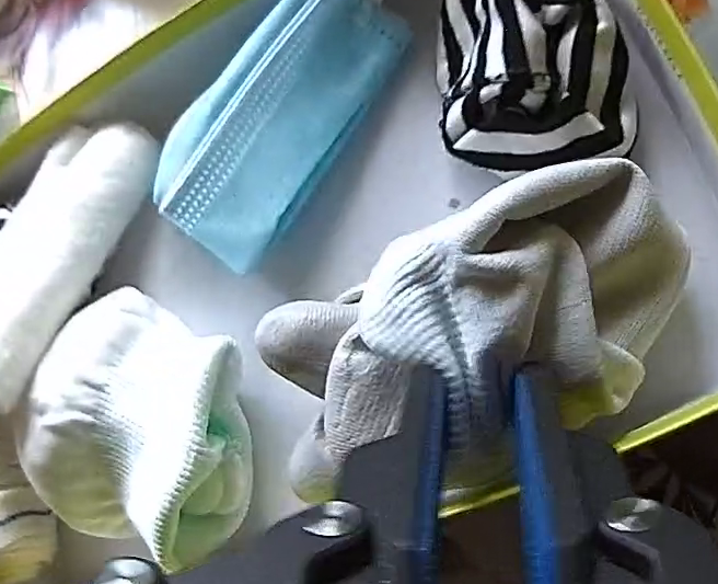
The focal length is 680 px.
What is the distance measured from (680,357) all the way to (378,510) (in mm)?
94

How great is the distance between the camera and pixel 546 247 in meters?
0.120

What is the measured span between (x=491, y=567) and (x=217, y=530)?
7.1cm

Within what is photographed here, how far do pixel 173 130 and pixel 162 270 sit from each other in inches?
1.76

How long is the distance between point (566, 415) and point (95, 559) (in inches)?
6.56

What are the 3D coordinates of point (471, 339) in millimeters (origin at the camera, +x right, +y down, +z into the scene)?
(20, 9, 120)

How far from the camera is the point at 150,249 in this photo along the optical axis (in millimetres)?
215

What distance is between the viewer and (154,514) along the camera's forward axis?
15.9 cm

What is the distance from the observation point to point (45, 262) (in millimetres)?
188

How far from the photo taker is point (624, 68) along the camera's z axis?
14.8 cm

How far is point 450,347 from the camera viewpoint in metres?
0.122

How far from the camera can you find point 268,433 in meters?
0.187

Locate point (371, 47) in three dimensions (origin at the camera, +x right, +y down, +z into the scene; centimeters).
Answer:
(0.2, -6.8, 17.9)

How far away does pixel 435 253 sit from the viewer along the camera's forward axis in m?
0.121

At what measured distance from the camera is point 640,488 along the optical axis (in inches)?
5.84

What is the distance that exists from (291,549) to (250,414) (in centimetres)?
11.6

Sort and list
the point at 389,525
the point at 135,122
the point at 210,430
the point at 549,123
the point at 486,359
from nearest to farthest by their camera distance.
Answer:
1. the point at 389,525
2. the point at 486,359
3. the point at 549,123
4. the point at 210,430
5. the point at 135,122

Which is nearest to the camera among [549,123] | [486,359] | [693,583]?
[693,583]

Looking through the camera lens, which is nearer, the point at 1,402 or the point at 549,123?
the point at 549,123

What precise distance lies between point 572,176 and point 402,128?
0.231 feet

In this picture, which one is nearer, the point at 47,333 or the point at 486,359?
the point at 486,359

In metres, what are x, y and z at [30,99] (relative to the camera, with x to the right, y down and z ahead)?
(-0.152, -0.081, 0.271)

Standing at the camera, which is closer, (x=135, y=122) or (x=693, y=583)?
(x=693, y=583)
